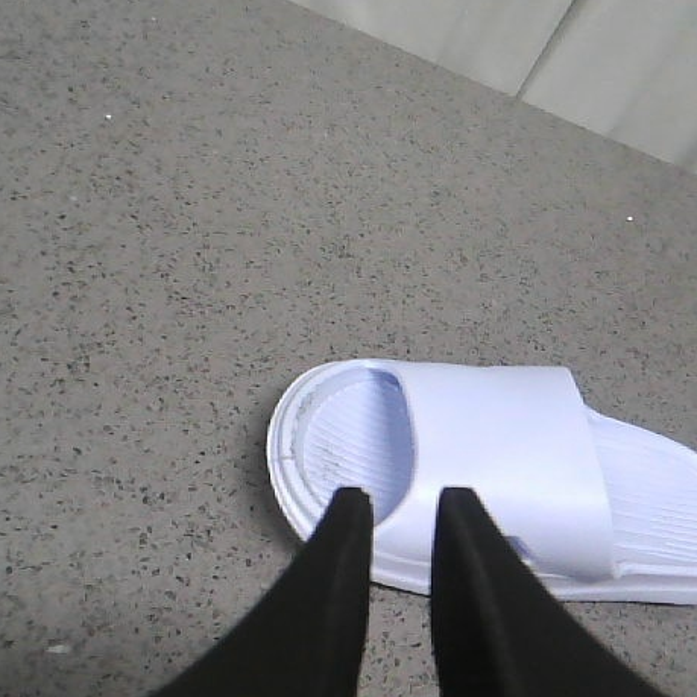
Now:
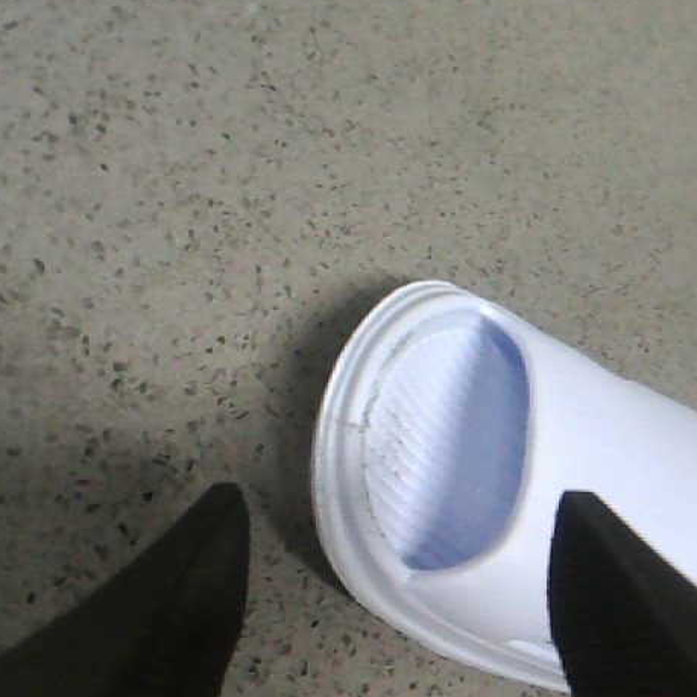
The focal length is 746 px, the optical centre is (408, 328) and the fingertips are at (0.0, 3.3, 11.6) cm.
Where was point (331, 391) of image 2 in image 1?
[269, 448]
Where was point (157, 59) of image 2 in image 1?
[106, 313]
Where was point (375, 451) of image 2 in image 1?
[316, 473]
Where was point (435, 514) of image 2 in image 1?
[384, 495]
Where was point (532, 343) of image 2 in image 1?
[401, 370]
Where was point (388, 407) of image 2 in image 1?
[317, 445]
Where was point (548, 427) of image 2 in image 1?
[426, 412]
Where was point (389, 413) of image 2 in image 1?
[320, 449]
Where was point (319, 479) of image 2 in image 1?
[281, 500]
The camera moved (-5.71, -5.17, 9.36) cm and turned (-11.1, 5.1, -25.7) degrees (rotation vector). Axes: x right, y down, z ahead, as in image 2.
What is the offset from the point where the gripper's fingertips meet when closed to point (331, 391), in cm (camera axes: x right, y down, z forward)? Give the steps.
Match in image 1: (269, 448)
Lens distortion: small
Corrected for the turn = (269, 448) rotated by (11.1, -5.1, 25.7) degrees = (194, 220)
Shift in y = 220 - 391 = -171 px
Pixels from centre = 220 - 328 = -108 px
Depth = (focal length × move down - pixels from centre × move ahead) / shift = (746 × (-5.17) - (-108) × 9.36) / (-171) = (-3856.82 - (-1010.88)) / (-171) = -2845.94 / (-171) = 16.6 cm
Right of the camera = (x - centre x) × depth / focal length = (331 - 408) × 16.6 / 746 = -1.7 cm
Down from the camera = (y - centre y) × depth / focal length = (391 - 328) × 16.6 / 746 = 1.4 cm
Offset = (right, down, depth) - fingertips = (-1.7, 1.4, 16.6) - (0.0, 3.3, 11.6) = (-1.7, -1.9, 5.0) cm
Would closing now pinch that exact spot? no
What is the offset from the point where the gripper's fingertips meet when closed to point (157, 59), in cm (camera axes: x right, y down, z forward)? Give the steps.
Match in image 1: (106, 313)
Lens distortion: small
Corrected for the turn = (106, 313) rotated by (11.1, -5.1, 25.7) degrees = (87, 9)
Shift in x = 87 - 157 = -70 px
Pixels from centre = 87 - 408 = -321 px
Depth = (focal length × move right - pixels from centre × move ahead) / shift = (746 × (-5.71) - (-321) × 9.36) / (-70) = (-4259.66 - (-3004.56)) / (-70) = -1255.1 / (-70) = 17.9 cm
Right of the camera = (x - centre x) × depth / focal length = (157 - 408) × 17.9 / 746 = -6.0 cm
Down from the camera = (y - centre y) × depth / focal length = (59 - 328) × 17.9 / 746 = -6.5 cm
Offset = (right, down, depth) - fingertips = (-6.0, -6.5, 17.9) - (0.0, 3.3, 11.6) = (-6.0, -9.8, 6.3) cm
Would closing now pinch that exact spot? no
